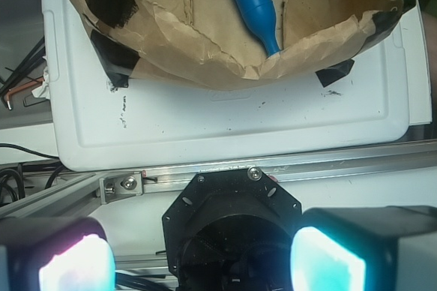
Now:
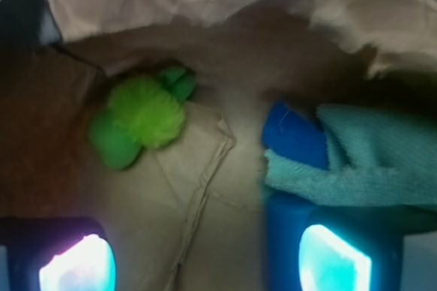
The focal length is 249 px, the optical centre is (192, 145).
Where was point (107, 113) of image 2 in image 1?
out of view
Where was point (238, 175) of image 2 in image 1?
out of view
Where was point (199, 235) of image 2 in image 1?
[195, 15]
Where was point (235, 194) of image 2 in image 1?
out of view
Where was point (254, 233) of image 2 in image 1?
[225, 1]
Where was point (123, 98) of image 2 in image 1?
out of view
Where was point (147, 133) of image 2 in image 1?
out of view
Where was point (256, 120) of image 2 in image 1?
out of view
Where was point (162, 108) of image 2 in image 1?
out of view
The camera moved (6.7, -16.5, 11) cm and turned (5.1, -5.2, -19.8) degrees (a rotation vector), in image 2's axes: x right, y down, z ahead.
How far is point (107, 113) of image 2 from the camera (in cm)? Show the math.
Match in image 1: out of view, so can't triangulate
Estimated depth ≈ 14.6 cm
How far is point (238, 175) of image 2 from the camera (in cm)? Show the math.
Match in image 1: out of view, so can't triangulate
Estimated depth ≈ 16.2 cm
